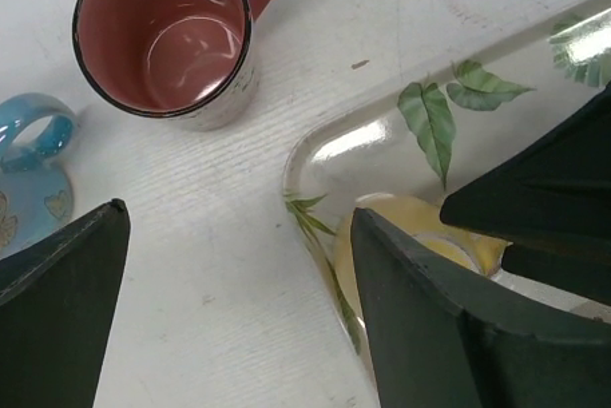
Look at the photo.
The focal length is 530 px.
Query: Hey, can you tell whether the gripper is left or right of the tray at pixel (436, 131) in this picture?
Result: left
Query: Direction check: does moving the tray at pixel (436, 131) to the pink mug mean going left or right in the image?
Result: left
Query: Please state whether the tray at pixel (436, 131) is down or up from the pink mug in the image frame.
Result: down
